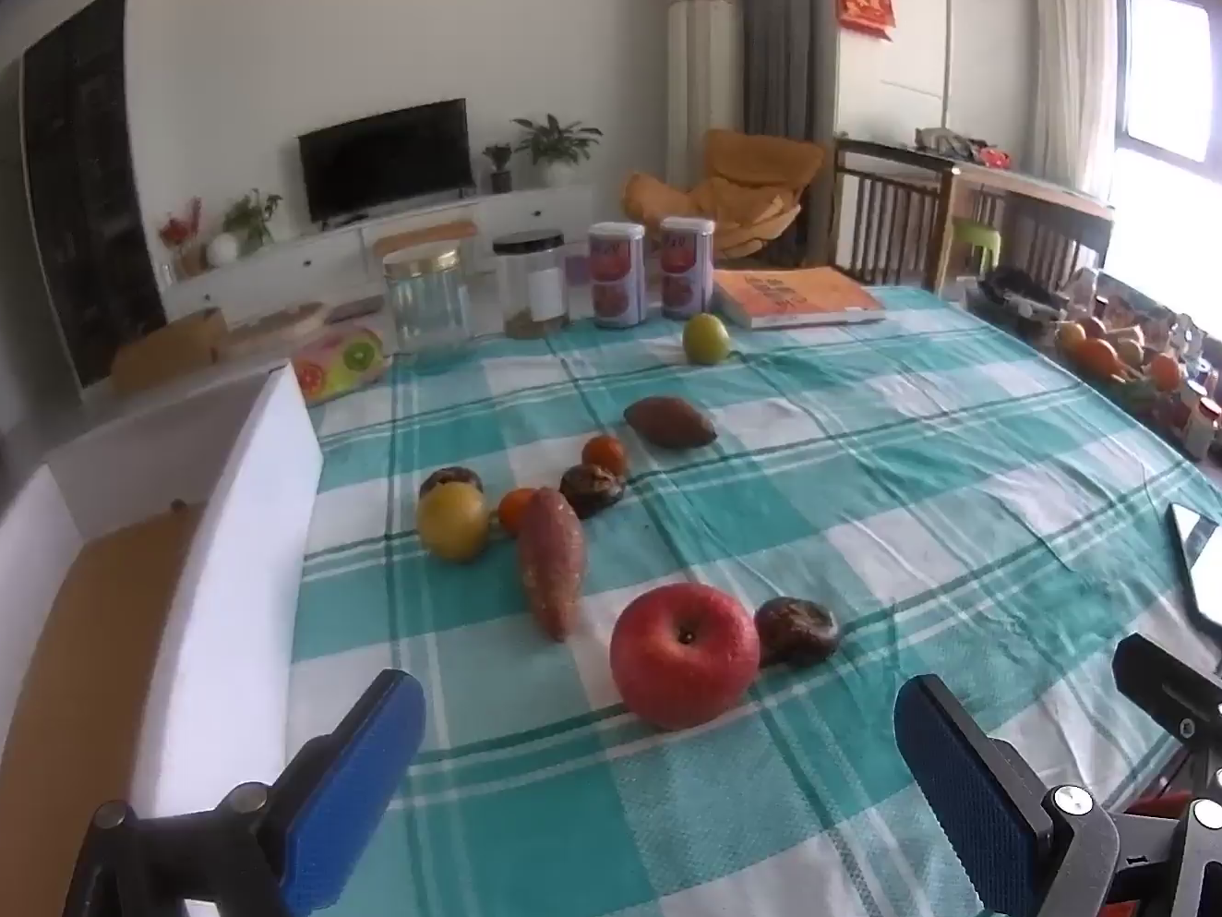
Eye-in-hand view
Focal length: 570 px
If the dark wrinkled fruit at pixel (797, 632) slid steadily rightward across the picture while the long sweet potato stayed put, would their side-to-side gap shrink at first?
no

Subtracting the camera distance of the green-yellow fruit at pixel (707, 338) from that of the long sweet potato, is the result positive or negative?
negative

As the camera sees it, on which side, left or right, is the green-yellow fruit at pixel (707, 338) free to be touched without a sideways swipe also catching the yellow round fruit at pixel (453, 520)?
right

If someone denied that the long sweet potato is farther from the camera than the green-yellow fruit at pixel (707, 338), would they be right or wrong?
right

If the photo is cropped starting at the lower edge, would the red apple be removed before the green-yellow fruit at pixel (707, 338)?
yes

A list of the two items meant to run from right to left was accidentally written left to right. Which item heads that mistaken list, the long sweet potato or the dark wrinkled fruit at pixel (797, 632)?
the long sweet potato

